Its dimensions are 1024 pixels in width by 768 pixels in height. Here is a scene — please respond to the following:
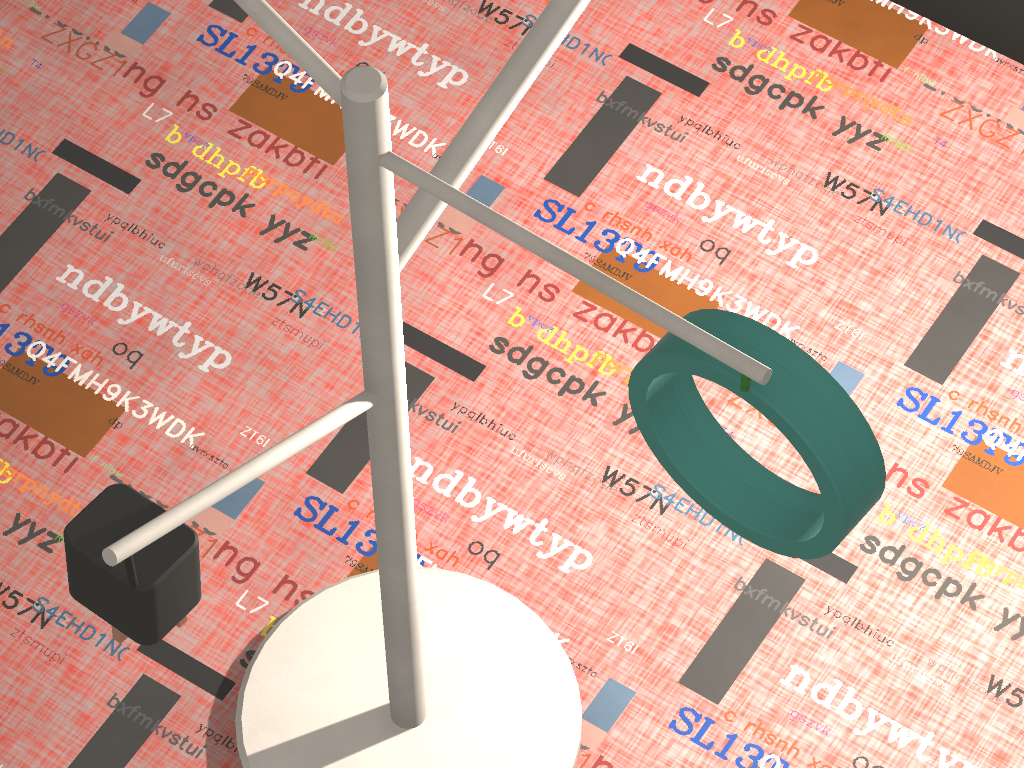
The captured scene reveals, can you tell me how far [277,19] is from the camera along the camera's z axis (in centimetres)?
118.1

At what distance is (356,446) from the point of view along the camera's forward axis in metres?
1.635

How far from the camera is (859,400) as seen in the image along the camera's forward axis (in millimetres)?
1647

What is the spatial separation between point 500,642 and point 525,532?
0.224 feet

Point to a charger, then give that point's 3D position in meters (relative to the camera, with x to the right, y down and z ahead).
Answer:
[153, 564], at (-0.127, 0.064, 1.240)

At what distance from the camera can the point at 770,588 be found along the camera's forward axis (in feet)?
5.219

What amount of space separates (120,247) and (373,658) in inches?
10.62

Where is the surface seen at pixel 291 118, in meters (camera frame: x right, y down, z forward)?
(-0.110, -0.132, 1.743)

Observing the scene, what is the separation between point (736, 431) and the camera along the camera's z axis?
1.638m

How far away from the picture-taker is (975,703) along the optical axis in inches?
61.30

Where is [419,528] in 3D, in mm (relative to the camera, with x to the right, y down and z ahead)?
(-43, 67, 1610)

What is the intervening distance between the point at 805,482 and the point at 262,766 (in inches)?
11.40

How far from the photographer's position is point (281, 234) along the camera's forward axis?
67.06 inches

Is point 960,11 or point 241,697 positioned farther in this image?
point 960,11

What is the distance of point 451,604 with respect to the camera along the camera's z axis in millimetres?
1571

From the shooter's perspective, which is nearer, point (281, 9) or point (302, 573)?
point (302, 573)

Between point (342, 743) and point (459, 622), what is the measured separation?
0.079 m

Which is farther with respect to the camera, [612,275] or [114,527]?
[612,275]
